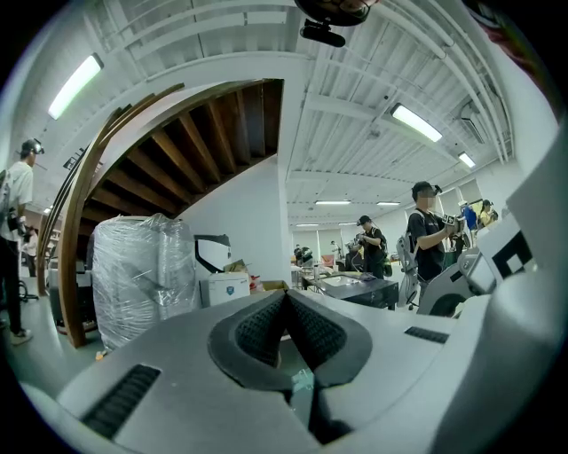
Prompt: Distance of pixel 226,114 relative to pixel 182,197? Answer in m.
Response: 1.5 meters

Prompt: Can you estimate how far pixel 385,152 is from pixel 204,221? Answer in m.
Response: 4.4 meters

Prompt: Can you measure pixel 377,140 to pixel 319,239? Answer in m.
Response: 4.1 meters

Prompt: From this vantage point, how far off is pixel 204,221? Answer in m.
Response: 2.2 meters

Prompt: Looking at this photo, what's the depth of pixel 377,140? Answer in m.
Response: 2.4 meters

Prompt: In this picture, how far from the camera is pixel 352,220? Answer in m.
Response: 5.7 meters

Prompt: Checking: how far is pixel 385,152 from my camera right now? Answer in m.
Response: 2.7 meters

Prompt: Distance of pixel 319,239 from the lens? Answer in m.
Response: 5.6 meters

